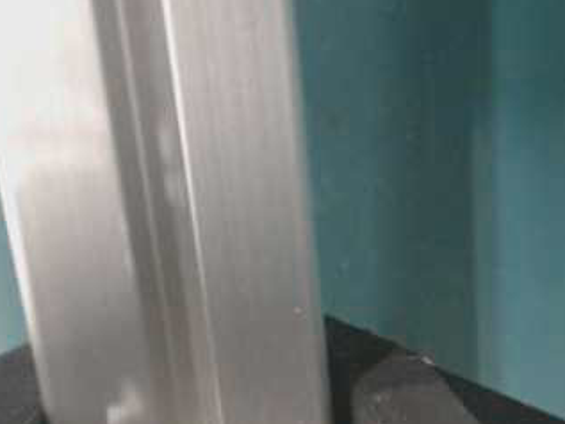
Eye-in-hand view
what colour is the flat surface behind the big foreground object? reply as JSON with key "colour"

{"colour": "teal"}

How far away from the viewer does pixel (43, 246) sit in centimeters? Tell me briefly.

It's roughly 11.2 cm from the lens.

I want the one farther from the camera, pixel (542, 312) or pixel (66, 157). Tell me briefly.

It would be pixel (542, 312).

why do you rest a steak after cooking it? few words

so it keeps its juices

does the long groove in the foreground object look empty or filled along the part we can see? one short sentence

The groove looks empty along the part in view.

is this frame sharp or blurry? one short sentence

The frame is rather blurry, with soft edges and little fine detail.

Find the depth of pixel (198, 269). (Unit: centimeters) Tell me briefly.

The camera is 11.5 cm from pixel (198, 269).

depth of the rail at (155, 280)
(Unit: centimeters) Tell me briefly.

Its depth is about 11.6 cm.

